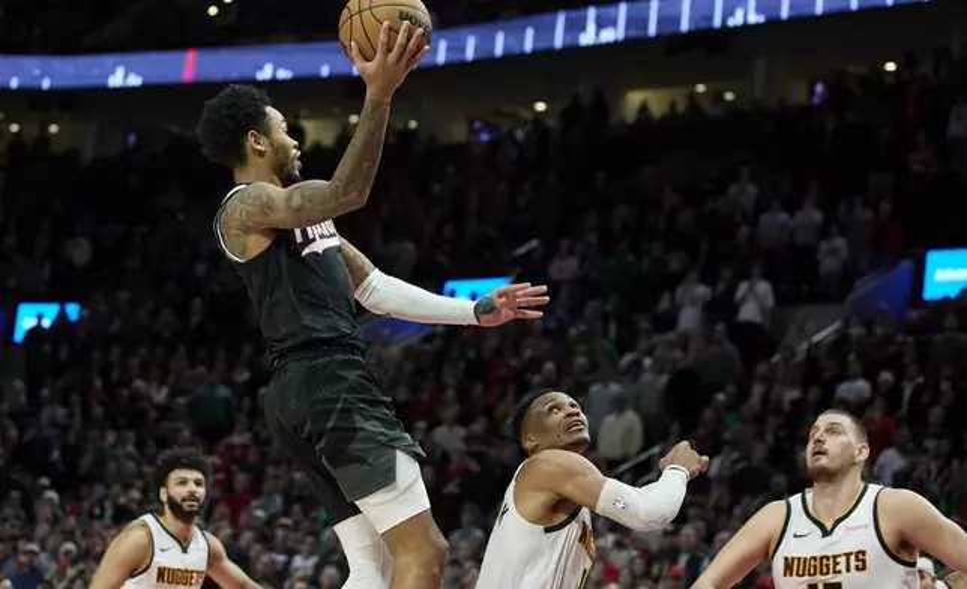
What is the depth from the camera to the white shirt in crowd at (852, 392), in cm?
1196.1
